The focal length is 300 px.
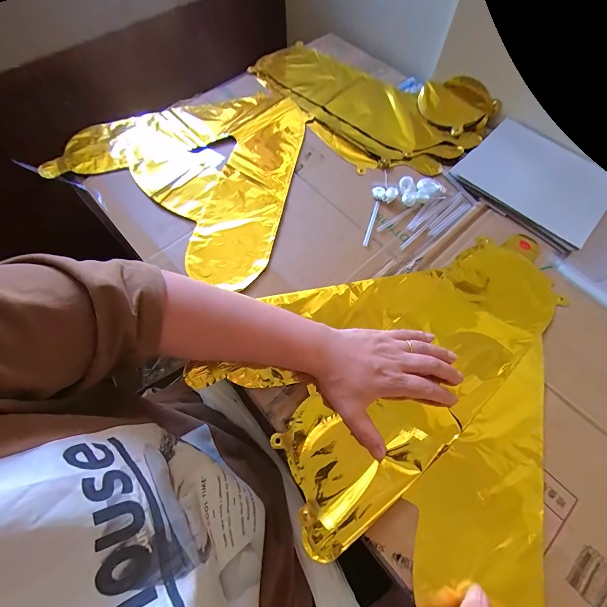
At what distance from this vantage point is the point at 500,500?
11.07 inches

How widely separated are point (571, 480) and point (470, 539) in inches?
4.63

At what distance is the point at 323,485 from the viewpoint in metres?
0.286

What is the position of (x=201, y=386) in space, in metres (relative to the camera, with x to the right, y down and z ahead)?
(-0.113, 0.092, 0.328)

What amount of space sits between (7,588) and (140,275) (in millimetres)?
195

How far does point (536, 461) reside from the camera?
293 millimetres

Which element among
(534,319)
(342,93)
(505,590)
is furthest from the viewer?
(342,93)

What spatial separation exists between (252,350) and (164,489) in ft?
0.412

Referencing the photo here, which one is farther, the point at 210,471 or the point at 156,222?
the point at 156,222

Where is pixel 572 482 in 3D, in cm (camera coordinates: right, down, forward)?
(26.5, 17.7, 29.1)

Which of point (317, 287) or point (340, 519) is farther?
point (317, 287)

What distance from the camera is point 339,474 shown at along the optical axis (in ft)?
0.953

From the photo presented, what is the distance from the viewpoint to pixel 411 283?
37.4 centimetres

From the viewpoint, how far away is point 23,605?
13.7cm

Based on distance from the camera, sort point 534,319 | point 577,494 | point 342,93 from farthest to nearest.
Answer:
point 342,93
point 534,319
point 577,494

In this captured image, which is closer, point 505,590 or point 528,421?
point 505,590

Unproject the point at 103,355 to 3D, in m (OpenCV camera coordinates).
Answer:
(-0.154, 0.040, 0.227)

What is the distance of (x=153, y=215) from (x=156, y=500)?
353mm

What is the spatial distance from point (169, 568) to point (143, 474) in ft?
0.195

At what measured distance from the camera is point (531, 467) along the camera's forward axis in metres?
0.291

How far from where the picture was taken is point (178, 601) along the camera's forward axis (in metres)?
0.183

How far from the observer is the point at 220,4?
1.659 ft

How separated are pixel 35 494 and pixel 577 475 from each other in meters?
0.441
